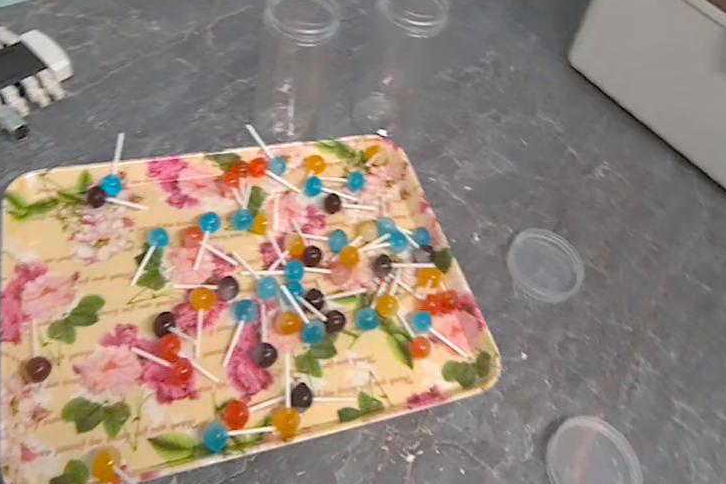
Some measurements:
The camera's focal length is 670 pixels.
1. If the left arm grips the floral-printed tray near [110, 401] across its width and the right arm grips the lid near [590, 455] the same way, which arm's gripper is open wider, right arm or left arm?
left arm
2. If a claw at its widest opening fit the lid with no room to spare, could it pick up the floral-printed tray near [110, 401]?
no
